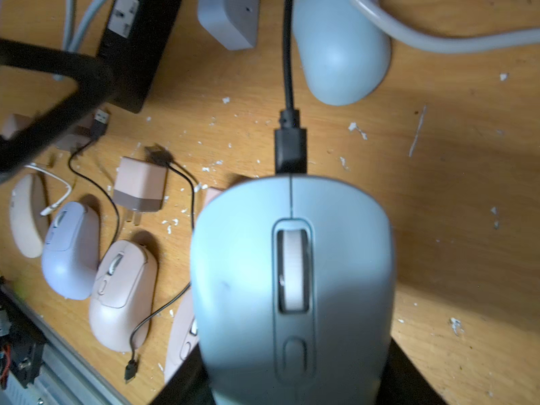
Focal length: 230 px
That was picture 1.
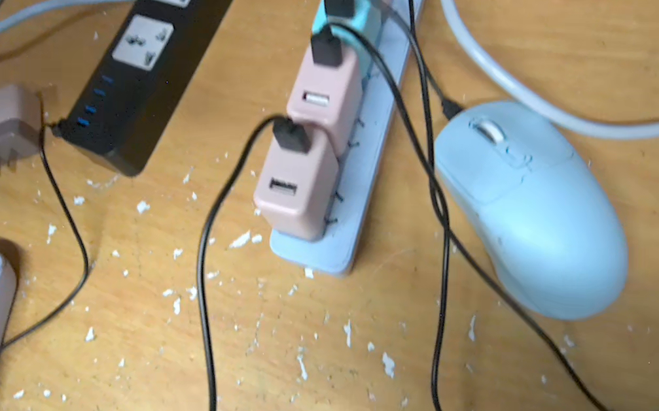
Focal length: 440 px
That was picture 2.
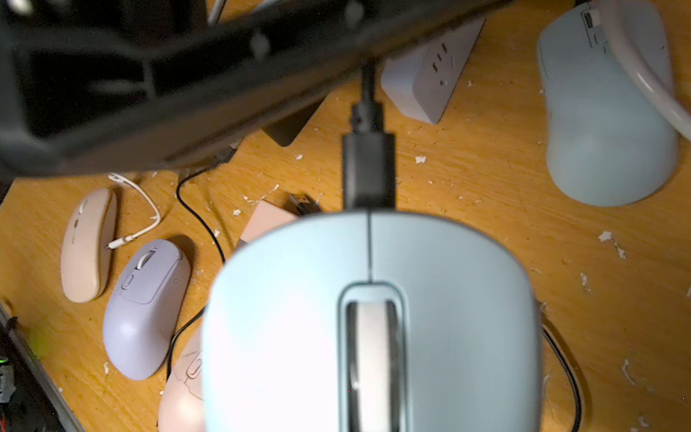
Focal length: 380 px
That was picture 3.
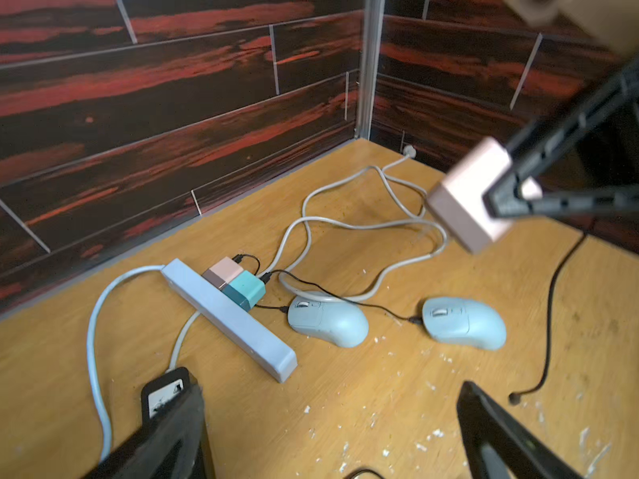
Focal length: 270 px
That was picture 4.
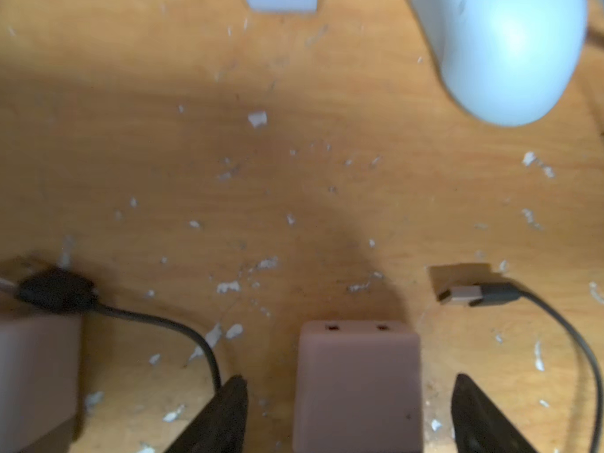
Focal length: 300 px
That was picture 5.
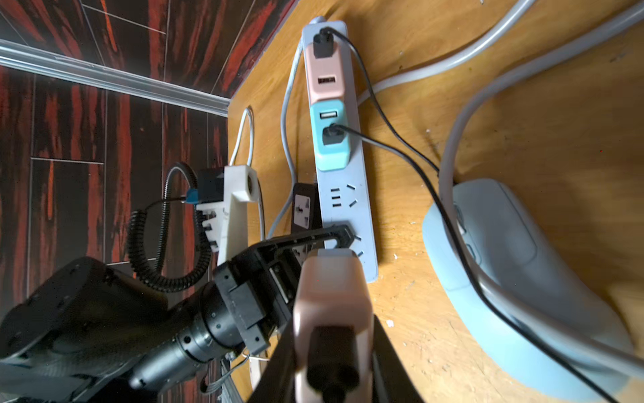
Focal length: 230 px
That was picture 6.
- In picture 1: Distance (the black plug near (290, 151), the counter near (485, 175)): 130 mm
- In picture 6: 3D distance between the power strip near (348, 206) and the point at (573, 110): 140 mm
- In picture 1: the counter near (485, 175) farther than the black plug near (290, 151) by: 52 mm
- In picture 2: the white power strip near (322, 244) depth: 226 mm
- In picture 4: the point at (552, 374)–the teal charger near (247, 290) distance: 390 mm
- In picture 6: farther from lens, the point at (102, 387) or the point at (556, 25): The point at (102, 387)
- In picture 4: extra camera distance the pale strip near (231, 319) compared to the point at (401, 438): 45 mm
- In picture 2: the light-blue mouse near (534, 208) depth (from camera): 215 mm
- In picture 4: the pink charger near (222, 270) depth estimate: 377 mm
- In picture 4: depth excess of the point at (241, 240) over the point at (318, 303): 133 mm
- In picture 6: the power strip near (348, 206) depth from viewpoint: 192 mm
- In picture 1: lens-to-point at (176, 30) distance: 241 mm
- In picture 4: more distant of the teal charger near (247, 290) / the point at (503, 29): The point at (503, 29)
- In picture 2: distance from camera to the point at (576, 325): 228 mm
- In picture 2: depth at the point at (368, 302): 242 mm
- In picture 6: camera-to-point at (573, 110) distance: 114 mm
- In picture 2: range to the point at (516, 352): 227 mm
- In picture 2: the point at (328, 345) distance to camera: 237 mm
